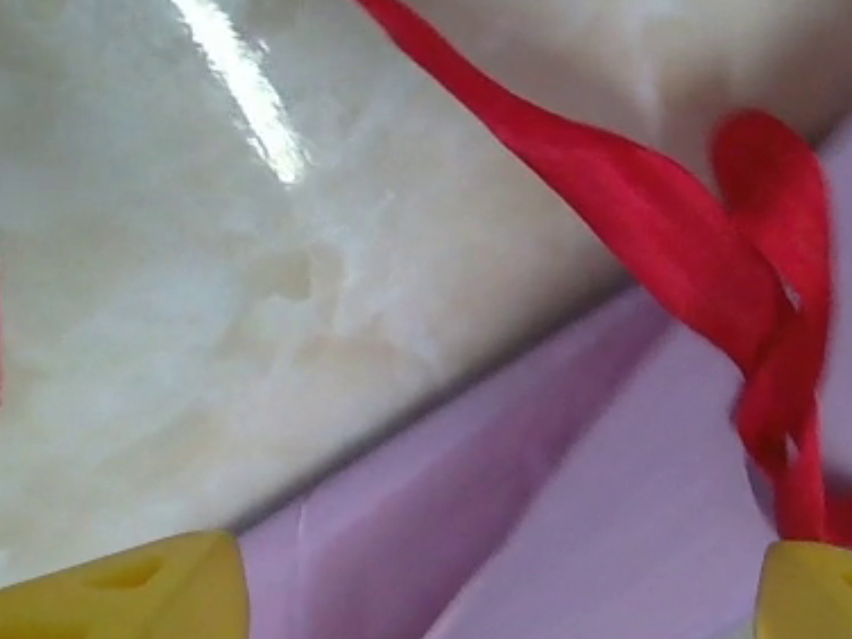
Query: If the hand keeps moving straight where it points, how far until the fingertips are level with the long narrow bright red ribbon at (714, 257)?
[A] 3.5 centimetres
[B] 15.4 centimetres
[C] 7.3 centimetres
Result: C
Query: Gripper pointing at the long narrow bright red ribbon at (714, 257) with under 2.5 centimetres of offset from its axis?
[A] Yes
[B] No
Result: B
